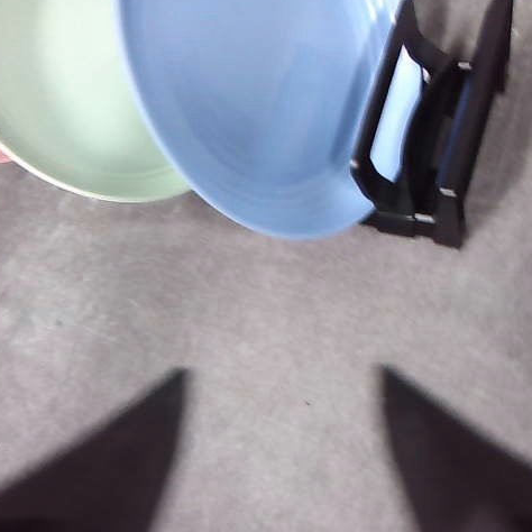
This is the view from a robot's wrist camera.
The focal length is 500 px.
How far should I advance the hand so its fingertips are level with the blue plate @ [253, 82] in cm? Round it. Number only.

20

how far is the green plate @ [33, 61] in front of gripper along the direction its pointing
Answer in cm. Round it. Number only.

24

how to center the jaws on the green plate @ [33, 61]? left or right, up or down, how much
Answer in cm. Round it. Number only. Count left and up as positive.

(16, 7)

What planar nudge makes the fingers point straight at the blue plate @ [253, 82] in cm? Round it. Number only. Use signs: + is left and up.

(2, 6)

